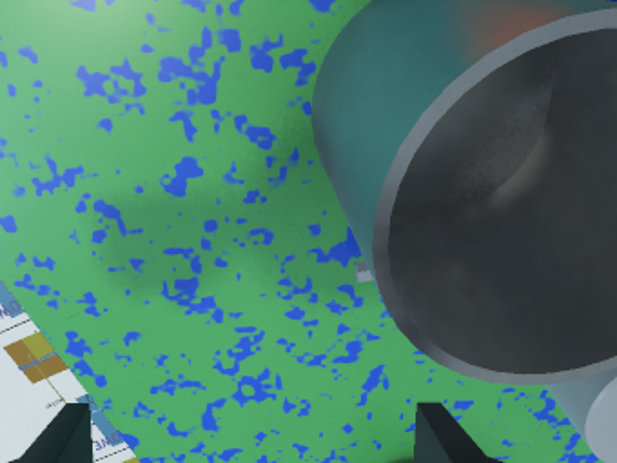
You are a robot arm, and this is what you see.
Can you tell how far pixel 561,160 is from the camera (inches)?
7.6 inches, roughly.

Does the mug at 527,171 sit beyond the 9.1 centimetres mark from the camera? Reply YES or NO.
YES

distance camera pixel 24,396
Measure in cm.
The camera is 22.8 centimetres from pixel 24,396.

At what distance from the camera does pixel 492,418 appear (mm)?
The camera is 261 millimetres from pixel 492,418.

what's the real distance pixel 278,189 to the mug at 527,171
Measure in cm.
I'd say 7.9 centimetres.

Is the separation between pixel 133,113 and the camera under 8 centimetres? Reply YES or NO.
NO

